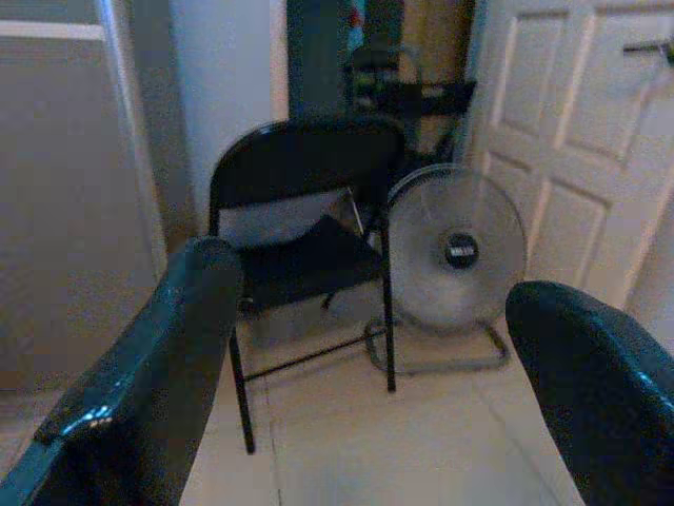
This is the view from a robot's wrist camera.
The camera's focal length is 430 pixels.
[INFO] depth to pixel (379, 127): 799 millimeters
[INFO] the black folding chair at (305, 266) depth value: 921 millimeters
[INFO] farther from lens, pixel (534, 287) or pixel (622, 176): Pixel (622, 176)
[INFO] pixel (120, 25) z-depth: 672 millimeters
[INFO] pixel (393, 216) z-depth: 1065 millimeters
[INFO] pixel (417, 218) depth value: 1073 millimeters
